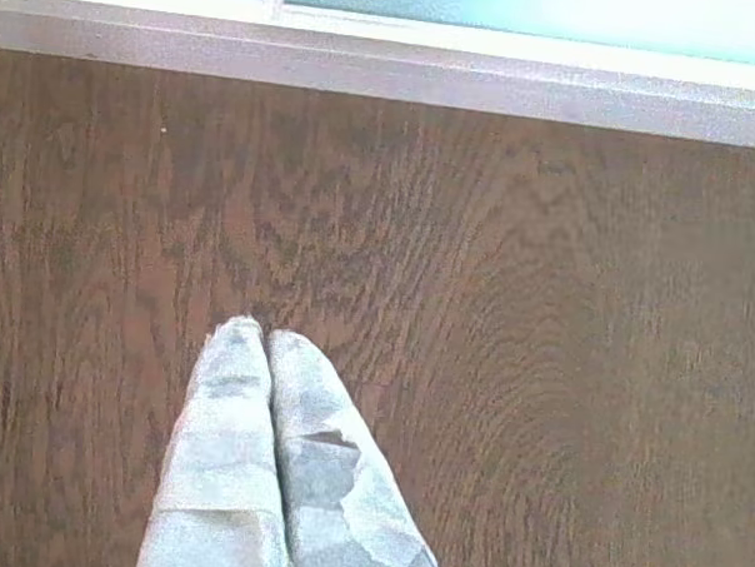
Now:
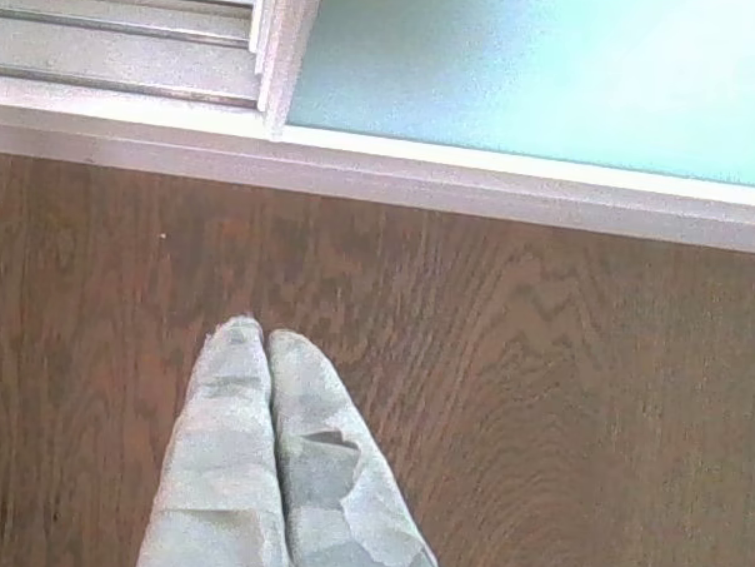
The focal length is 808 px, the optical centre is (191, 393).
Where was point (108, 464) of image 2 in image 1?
[109, 354]
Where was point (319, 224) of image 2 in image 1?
[318, 118]
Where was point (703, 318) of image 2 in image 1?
[698, 210]
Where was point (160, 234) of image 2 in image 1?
[161, 128]
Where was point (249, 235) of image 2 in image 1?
[249, 129]
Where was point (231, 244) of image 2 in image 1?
[231, 137]
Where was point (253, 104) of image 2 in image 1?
out of view
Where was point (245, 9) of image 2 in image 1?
out of view
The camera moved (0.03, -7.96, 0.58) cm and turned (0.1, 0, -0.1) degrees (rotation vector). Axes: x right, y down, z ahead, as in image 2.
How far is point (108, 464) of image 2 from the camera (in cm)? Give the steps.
Match in image 1: (109, 354)
Lens distortion: small
Without the rotation = (109, 354) rotated by (-0.1, 0, 0.1) degrees = (109, 355)
Parallax in y = 355 − 464 = -109 px
Pixels from centre = 355 − 393 = -38 px
Depth = (focal length × move down − pixels from centre × move ahead) ÷ parallax = (808 × (-7.96) − (-38) × 0.58) ÷ (-109) = (-6431.68 − (-22.04)) ÷ (-109) = -6409.64 ÷ (-109) = 58.8 cm
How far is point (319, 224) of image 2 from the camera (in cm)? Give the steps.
Match in image 1: (318, 118)
Lens distortion: small
Without the rotation = (318, 118) rotated by (-0.1, 0, 0.1) degrees = (318, 120)
Parallax in y = 120 − 224 = -104 px
Pixels from centre = 120 − 393 = -273 px
Depth = (focal length × move down − pixels from centre × move ahead) ÷ parallax = (808 × (-7.96) − (-273) × 0.58) ÷ (-104) = (-6431.68 − (-158.34)) ÷ (-104) = -6273.34 ÷ (-104) = 60.3 cm
